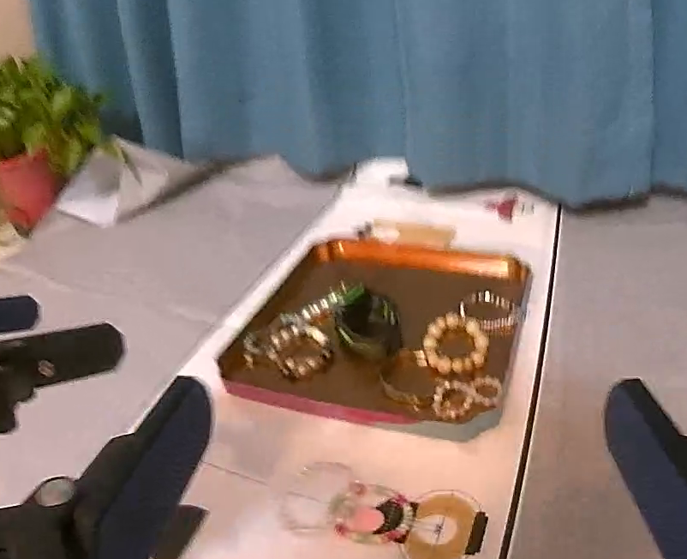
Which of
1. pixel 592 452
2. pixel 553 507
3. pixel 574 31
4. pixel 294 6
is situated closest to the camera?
pixel 553 507

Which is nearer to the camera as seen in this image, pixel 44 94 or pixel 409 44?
pixel 409 44

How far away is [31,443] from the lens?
0.409 m

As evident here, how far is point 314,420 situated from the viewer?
1.338 ft

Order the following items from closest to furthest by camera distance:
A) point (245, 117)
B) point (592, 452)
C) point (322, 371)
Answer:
point (592, 452) < point (322, 371) < point (245, 117)

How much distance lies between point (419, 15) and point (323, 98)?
0.664 feet

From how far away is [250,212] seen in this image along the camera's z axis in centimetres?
76.9

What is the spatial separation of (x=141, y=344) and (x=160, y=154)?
410 mm

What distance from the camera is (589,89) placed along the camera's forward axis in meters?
0.526

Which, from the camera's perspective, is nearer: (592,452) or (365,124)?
(592,452)

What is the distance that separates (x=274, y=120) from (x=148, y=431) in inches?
31.25

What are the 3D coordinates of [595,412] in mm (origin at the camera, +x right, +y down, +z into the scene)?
(190, 106, 364)

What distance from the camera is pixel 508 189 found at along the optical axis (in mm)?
722

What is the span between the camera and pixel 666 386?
36.6 centimetres

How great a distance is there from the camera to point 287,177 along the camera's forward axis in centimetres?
85.3

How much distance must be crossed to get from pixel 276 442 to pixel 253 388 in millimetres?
54

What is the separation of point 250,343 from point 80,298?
0.915ft

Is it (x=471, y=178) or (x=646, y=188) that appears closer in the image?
(x=646, y=188)

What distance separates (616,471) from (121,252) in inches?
26.28

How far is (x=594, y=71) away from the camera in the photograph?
0.513 metres

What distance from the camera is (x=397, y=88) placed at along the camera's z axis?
72.3cm

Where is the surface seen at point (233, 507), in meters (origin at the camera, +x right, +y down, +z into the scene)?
(-0.081, 0.161, 0.346)

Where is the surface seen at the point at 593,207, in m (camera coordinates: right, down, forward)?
(0.330, -0.092, 0.641)
